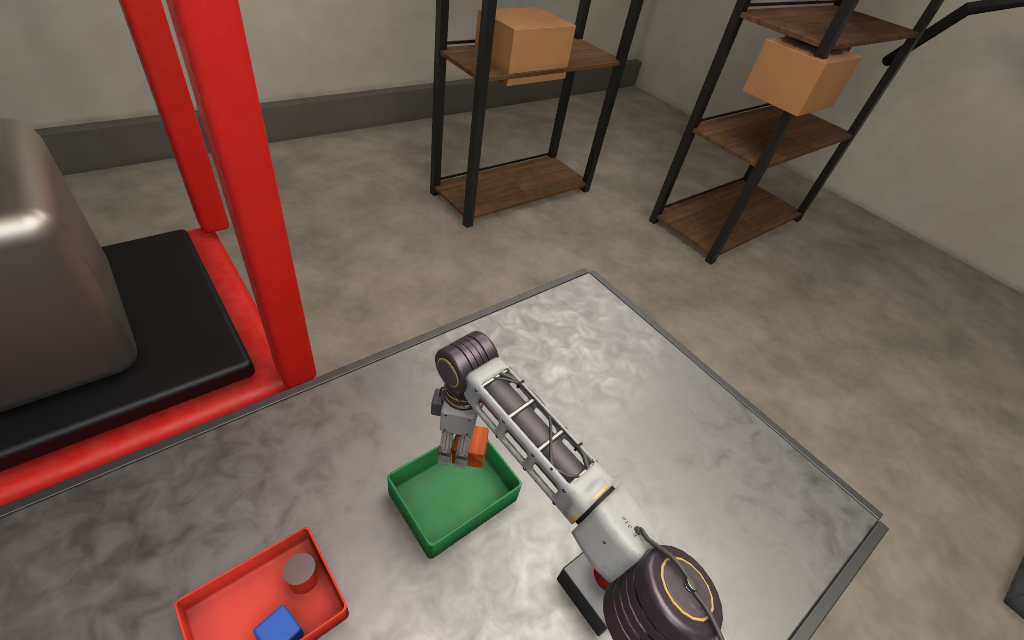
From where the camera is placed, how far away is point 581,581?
903 mm

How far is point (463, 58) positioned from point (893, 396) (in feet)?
9.725

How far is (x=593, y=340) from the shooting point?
56.28 inches

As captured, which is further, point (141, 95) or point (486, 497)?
point (141, 95)

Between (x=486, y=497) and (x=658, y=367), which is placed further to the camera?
(x=658, y=367)

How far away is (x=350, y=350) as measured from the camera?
7.719 ft

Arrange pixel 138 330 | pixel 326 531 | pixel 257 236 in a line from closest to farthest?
pixel 326 531
pixel 257 236
pixel 138 330

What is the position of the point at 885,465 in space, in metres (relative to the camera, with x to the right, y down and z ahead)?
(1.759, 0.685, 2.333)

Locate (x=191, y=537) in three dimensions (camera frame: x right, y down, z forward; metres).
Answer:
(-0.592, 0.402, 0.915)

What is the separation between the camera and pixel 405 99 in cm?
400.1

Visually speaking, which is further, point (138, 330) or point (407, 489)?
point (138, 330)

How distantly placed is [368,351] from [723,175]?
11.362ft

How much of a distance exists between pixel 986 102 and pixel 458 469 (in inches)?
177.81

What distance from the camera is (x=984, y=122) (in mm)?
3468

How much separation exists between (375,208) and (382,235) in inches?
11.56

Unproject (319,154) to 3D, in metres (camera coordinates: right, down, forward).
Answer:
(-1.385, -1.190, 3.563)

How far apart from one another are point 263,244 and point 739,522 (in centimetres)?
124.5

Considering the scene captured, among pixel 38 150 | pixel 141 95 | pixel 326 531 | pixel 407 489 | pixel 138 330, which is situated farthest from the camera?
pixel 141 95

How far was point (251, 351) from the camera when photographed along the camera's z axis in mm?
1595

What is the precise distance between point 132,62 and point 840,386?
4409 mm

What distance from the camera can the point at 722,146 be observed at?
116.34 inches

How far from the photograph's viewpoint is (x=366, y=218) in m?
3.106

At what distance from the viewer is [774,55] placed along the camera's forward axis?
2.530 meters
